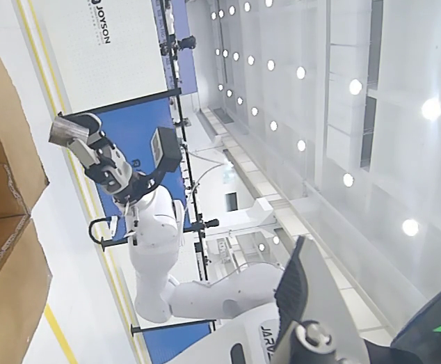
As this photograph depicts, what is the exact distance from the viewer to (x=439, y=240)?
5.190 meters

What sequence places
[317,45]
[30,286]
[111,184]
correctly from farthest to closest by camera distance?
[317,45] → [111,184] → [30,286]

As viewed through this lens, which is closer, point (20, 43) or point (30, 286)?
point (30, 286)

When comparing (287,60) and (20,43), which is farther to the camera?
(287,60)

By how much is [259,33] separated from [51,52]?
20.878 feet

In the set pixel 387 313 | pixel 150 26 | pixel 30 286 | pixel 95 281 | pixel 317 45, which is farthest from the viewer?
pixel 317 45

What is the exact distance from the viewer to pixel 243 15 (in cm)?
828.6

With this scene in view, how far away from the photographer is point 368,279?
6.175 m

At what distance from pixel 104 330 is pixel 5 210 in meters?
3.310

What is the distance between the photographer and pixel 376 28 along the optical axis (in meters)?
5.983

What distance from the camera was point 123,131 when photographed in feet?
10.337

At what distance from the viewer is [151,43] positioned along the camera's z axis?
114.13 inches

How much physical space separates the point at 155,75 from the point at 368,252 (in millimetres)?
4852

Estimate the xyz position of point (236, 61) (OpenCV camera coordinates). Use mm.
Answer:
(328, -2835, 8618)

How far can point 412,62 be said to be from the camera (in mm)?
5530

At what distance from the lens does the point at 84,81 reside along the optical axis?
2890 mm

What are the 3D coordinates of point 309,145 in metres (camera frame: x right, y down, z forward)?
(1.722, -0.708, 7.400)

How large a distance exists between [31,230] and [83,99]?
9.199 feet

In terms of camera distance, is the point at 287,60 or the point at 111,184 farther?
the point at 287,60

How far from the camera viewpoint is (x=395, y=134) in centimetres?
581.7

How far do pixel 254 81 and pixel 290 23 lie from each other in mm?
1465

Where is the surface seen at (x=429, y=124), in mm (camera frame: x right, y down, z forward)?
(2828, -767, 5389)

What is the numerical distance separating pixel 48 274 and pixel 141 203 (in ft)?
0.653
